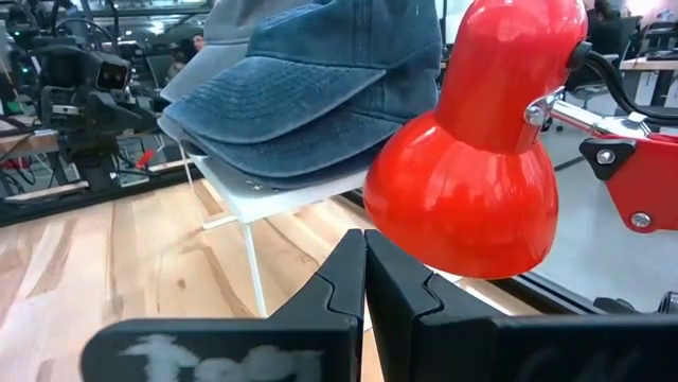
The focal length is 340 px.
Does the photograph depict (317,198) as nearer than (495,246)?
No

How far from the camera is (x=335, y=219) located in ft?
1.763

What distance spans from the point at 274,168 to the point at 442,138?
0.101 m

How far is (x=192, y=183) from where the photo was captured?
2.394 feet

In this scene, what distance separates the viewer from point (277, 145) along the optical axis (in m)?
0.217

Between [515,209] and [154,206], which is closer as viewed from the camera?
[515,209]

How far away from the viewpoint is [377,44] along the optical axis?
0.754ft

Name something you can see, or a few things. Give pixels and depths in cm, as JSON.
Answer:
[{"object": "blue cap", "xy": [307, 96], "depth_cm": 22.2}]

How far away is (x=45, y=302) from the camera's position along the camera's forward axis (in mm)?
391

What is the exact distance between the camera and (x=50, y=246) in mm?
515

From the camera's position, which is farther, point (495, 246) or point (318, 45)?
point (318, 45)

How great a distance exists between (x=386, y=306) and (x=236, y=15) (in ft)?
0.999

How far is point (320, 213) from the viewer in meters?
0.560

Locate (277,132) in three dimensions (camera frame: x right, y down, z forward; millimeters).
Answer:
(-37, -35, 213)

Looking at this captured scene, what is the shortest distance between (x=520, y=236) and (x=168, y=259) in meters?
0.431

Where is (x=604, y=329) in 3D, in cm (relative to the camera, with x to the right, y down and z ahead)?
(2.7, 1.4, 3.4)

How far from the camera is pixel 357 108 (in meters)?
0.244

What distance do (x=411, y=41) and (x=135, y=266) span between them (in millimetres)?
433
